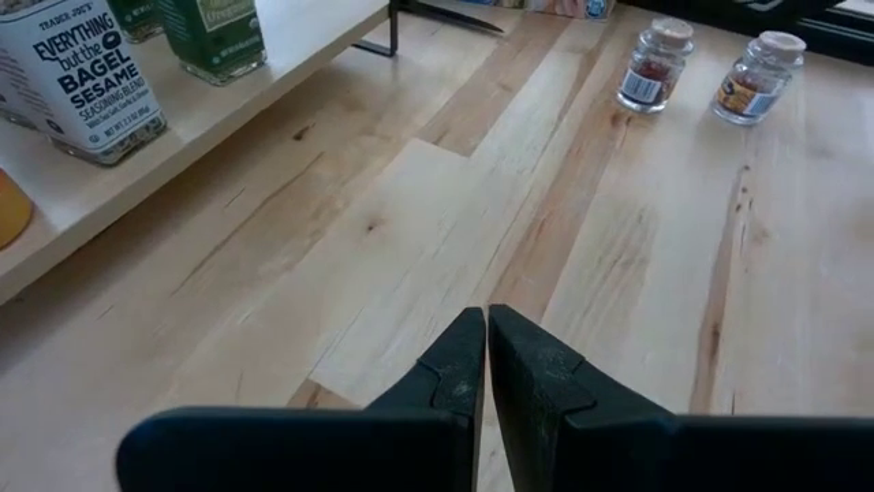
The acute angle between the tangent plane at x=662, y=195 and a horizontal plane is 0 degrees.
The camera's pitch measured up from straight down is 39 degrees.
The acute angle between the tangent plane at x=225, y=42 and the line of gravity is 0 degrees.
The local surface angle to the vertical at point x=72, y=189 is 89 degrees.
